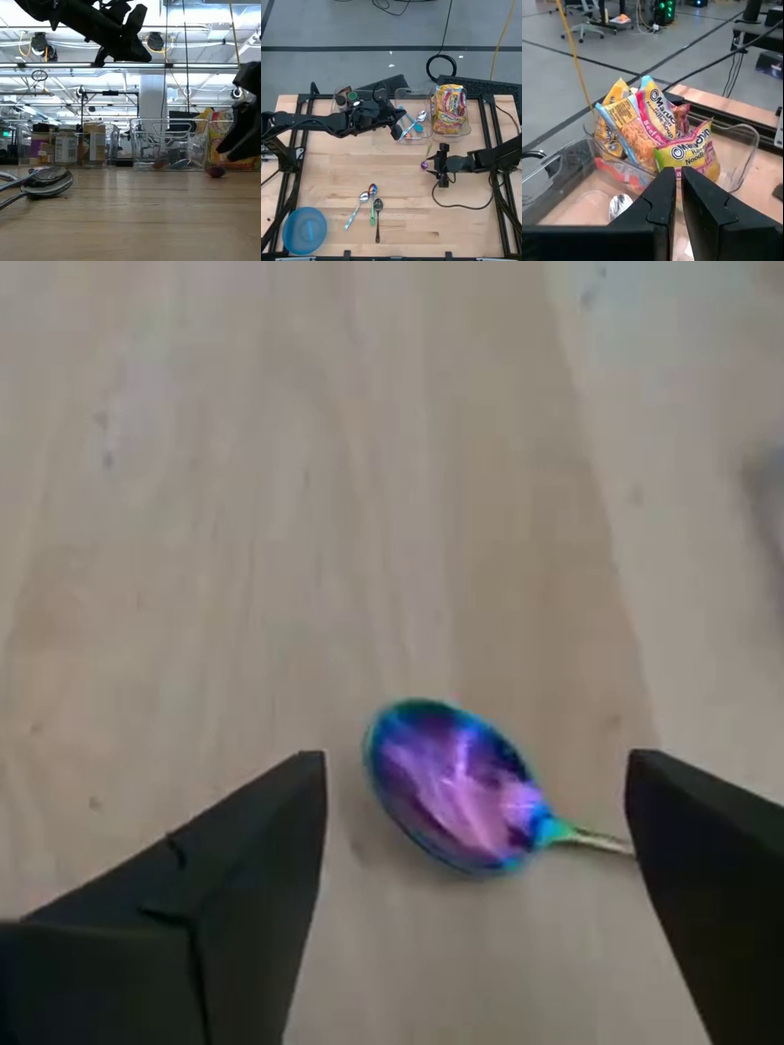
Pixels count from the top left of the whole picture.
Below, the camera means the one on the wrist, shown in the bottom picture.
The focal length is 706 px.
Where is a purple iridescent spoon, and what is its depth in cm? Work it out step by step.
Pixel: (454, 784)
Edge pixels: (441, 861), (523, 761)
Span in the image = sqrt((523 - 441)^2 + (861 - 761)^2) = 129 px
Real span ≈ 2.7 cm
Distance from the camera = focal length * real span / span in the image = 706 * 2.7 / 129 = 14.8 cm
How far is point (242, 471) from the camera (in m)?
0.18
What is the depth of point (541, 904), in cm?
14.3
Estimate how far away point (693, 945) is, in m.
0.09
